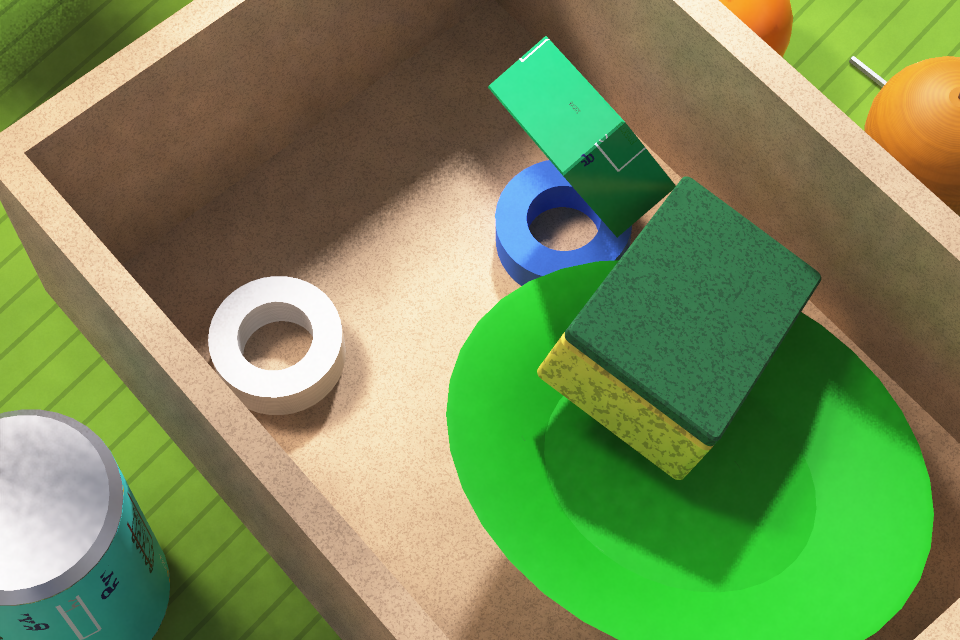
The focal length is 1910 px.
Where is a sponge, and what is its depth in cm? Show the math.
Pixel: (681, 329)
Opposite edges: (610, 273), (755, 382)
Size in the image = √((755 - 610)² + (382 - 273)²) = 181 px
Actual size ≈ 6.7 cm
Distance from the camera = focal length × actual size / size in the image = 1910 × 6.7 / 181 = 70.7 cm
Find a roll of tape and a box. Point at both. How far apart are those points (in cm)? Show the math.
Roll of tape: pixel (262, 311), depth ≈ 81.1 cm
Box: pixel (582, 136), depth ≈ 72.5 cm
Difference across the image ≈ 14.7 cm
Depth difference = 81.1 - 72.5 = 8.6 cm
Total distance = √(difference across the image² + depth difference²) = √(14.7² + 8.6²) = 17.0 cm
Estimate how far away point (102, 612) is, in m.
0.70
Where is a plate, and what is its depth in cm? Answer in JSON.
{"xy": [714, 538], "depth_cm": 70.5}
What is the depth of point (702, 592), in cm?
68.7
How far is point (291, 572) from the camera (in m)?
0.76
